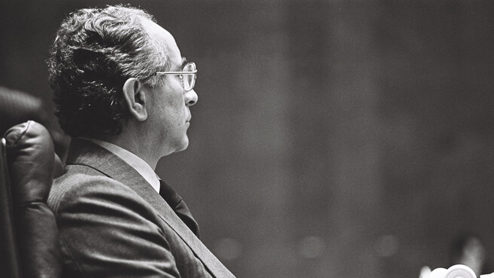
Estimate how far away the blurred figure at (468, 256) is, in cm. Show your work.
Edge pixels: (477, 236), (477, 276)
Real size ≈ 15.9 cm
Size in the image = 276 - 236 = 40 px
Focal length ≈ 2250 px
Distance from the camera = focal length · real size / size in the image = 2250 · 15.9 / 40 = 894.4 cm
